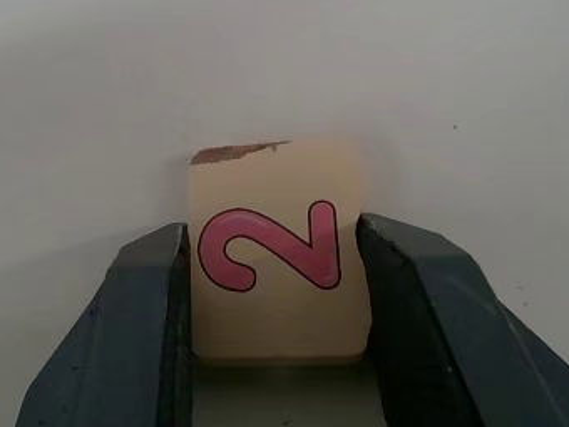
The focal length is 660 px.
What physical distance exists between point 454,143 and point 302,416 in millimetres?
49

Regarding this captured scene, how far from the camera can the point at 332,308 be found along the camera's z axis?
0.309ft

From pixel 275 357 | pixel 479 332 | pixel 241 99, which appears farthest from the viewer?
pixel 241 99

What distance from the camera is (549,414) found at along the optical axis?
65 millimetres

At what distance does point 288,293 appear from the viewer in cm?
9.5

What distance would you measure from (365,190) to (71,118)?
2.02 inches

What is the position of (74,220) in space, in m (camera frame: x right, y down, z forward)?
(-0.033, 0.001, 0.101)

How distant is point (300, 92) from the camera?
0.113 metres

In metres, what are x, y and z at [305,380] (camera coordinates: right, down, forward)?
(0.003, 0.024, 0.096)

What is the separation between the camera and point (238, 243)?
96mm

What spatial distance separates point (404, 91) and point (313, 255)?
0.036 metres

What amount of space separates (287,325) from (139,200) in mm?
30

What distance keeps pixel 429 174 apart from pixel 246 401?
0.044 metres

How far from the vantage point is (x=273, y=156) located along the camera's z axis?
101 millimetres

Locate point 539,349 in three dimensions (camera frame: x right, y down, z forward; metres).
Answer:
(0.026, 0.014, 0.071)

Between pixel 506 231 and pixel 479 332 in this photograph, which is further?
pixel 506 231

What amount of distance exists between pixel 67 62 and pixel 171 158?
0.030 meters

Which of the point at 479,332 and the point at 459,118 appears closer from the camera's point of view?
the point at 479,332

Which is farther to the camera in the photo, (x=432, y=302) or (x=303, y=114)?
(x=303, y=114)

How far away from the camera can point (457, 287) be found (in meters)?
0.076

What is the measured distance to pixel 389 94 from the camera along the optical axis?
11.4cm

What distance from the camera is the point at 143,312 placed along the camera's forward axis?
71 millimetres

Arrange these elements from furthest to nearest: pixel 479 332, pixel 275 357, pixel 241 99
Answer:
1. pixel 241 99
2. pixel 275 357
3. pixel 479 332
